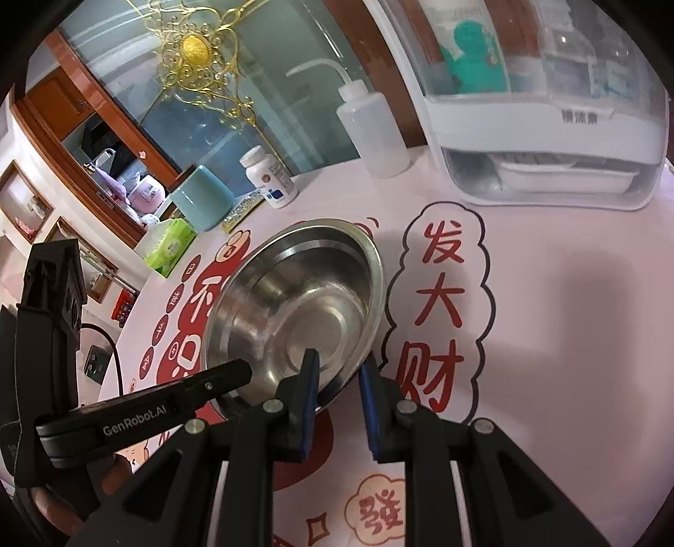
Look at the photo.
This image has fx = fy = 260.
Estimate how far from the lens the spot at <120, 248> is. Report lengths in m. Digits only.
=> 1.23
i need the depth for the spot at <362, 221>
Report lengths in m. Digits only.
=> 0.28
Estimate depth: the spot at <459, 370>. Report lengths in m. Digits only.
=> 0.15
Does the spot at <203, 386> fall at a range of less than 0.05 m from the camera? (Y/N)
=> N
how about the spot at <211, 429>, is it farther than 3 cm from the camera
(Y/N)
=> Y
